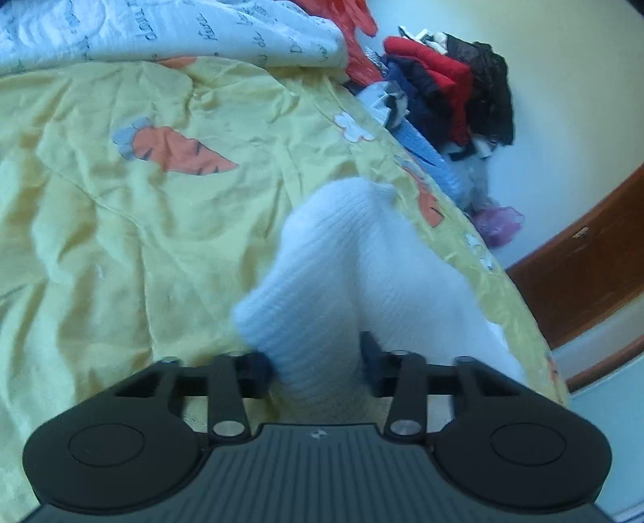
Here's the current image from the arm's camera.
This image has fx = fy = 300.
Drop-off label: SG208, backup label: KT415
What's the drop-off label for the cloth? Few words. Label SG208
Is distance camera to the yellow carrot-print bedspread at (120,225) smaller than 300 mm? yes
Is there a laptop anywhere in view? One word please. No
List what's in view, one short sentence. A black gripper, a white cloth, a yellow printed sheet, a white fabric with blue lettering, a pile of clothes, a wall and some brown wood.
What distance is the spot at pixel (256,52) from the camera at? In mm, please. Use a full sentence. From the lens, the spot at pixel (256,52) is about 279 mm away.
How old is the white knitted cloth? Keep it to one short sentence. Can't tell its age from a photo.
